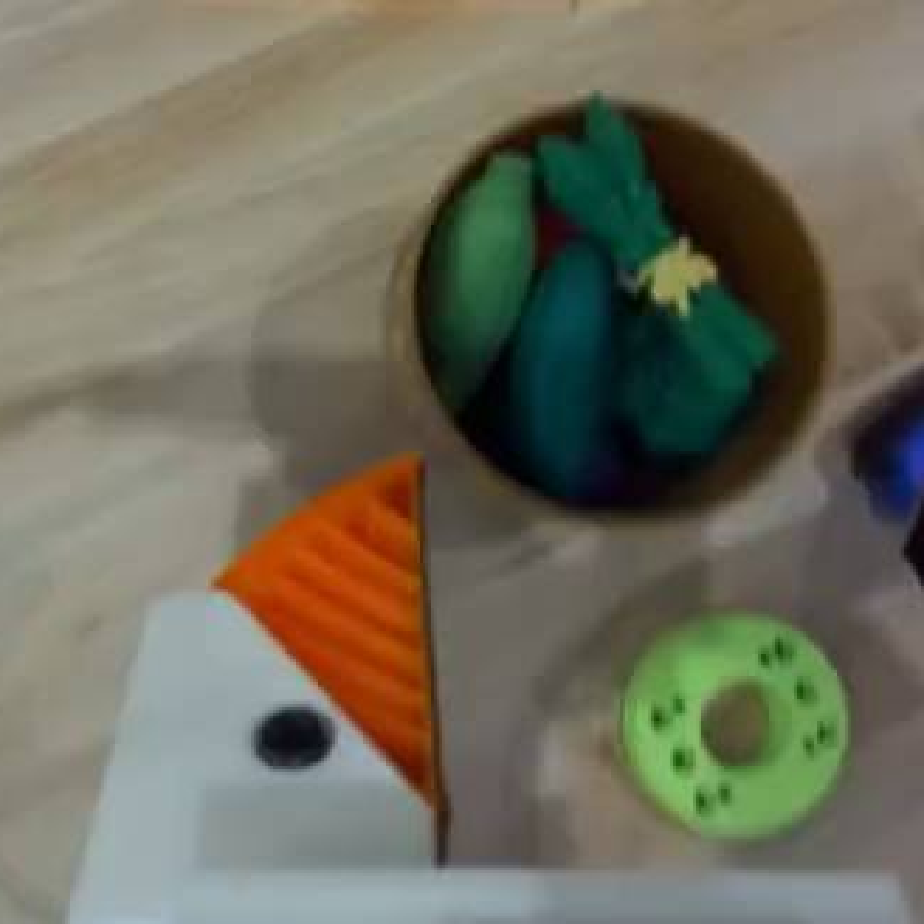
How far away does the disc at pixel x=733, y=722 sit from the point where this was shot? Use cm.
41.6 centimetres
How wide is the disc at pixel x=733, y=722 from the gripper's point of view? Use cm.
9.4 centimetres
